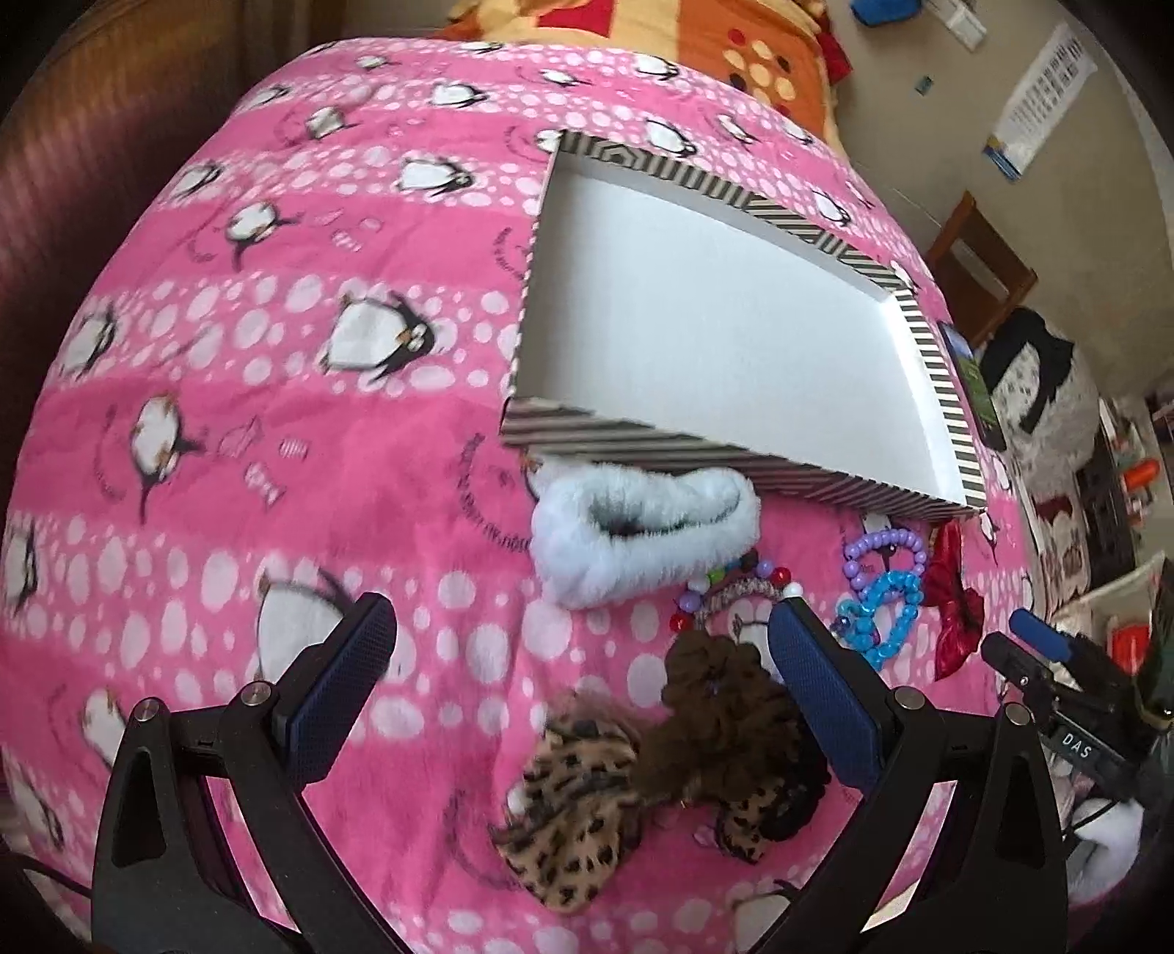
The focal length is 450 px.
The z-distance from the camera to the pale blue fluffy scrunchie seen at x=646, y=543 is 14 cm.
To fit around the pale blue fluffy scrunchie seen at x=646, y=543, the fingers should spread 4 cm.
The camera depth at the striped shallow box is 17 cm.
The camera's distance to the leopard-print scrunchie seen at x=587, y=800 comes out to 13 cm.
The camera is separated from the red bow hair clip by 21 cm.
